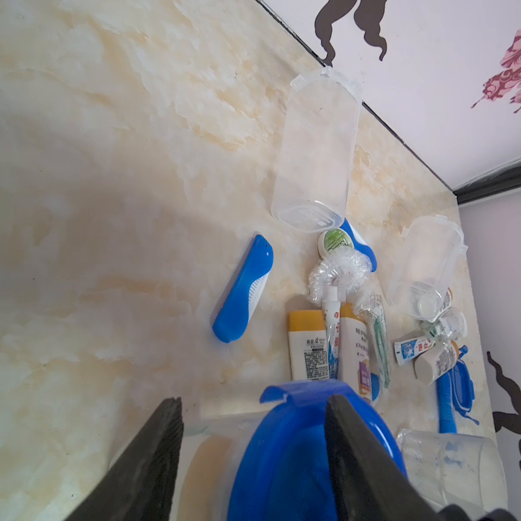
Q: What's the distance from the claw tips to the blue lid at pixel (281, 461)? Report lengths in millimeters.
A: 17
